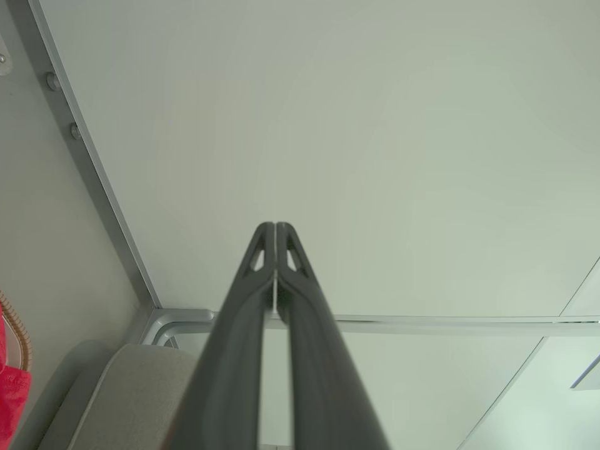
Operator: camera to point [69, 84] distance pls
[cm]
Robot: 51.3
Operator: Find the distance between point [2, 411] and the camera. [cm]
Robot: 31.7
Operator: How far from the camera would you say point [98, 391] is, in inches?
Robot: 22.7
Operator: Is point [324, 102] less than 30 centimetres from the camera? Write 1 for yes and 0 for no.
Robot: 0
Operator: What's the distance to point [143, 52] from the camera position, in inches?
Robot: 19.2
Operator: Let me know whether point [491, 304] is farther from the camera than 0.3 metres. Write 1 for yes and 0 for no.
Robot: 1
